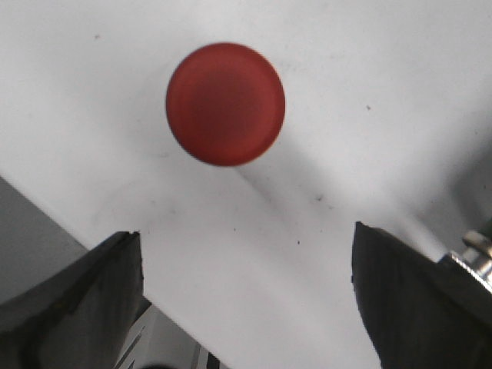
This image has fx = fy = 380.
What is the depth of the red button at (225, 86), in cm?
12.2
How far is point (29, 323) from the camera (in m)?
0.064
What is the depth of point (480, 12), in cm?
19.4
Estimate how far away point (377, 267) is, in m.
0.104
